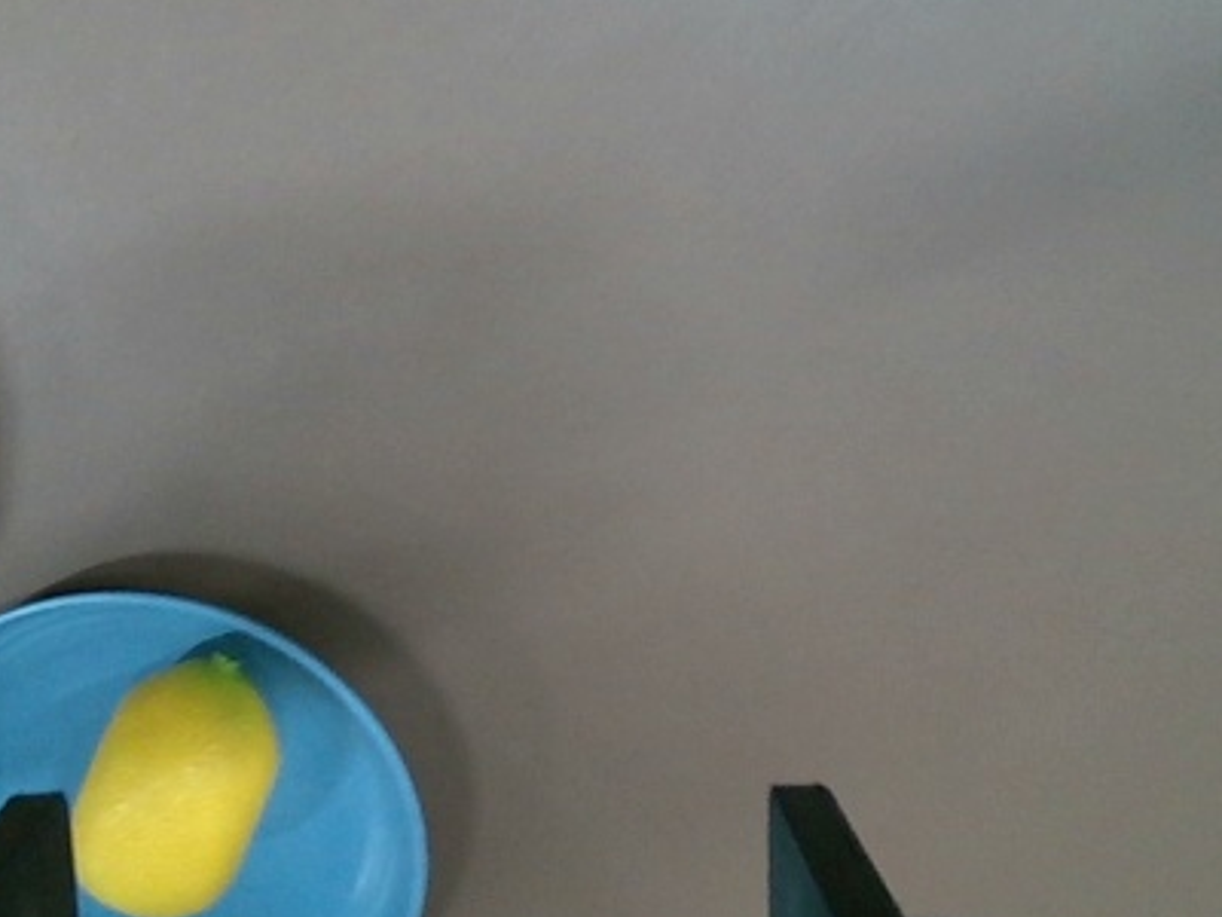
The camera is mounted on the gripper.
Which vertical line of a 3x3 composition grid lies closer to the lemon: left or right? left
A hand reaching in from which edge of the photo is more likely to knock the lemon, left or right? left
